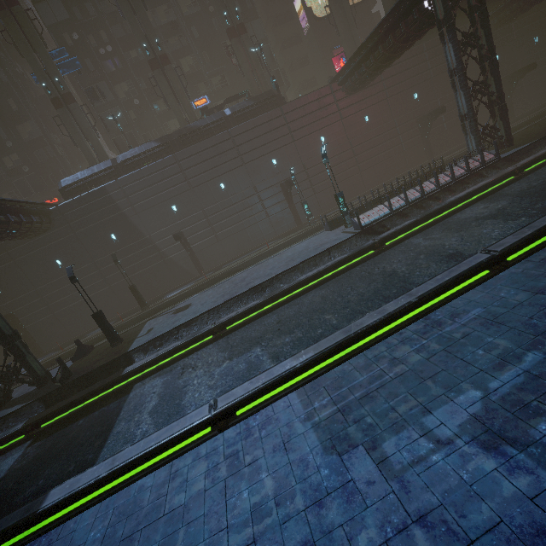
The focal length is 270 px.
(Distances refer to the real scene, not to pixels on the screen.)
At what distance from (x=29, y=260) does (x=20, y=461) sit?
21.5 m

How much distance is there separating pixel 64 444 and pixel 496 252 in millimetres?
17734

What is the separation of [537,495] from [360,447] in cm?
214

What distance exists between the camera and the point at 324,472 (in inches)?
174

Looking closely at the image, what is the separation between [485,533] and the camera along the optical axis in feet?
9.96

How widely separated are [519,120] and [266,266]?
3322 centimetres

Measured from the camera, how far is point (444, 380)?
4.98 meters

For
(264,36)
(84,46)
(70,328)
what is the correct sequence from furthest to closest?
(264,36) > (84,46) > (70,328)

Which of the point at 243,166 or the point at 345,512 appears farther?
the point at 243,166

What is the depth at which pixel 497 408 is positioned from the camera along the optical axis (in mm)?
4160

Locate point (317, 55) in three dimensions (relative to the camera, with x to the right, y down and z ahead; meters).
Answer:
(6.36, -30.82, 38.75)

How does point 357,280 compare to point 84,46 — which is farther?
point 84,46

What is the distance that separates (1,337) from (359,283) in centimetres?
1943

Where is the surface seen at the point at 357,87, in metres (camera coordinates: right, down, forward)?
(8.68, -18.98, 27.92)

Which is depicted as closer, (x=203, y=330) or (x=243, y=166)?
(x=203, y=330)

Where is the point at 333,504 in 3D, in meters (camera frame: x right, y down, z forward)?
(0.88, 3.35, 3.94)

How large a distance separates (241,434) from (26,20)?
41539 millimetres

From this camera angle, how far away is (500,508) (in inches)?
125

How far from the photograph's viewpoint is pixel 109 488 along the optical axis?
24.6ft

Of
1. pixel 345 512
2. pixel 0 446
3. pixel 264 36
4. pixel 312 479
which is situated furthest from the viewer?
pixel 264 36

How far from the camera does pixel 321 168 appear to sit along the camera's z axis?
3039 centimetres

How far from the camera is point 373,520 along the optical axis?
11.7 feet

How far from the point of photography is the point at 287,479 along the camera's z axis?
15.0 feet
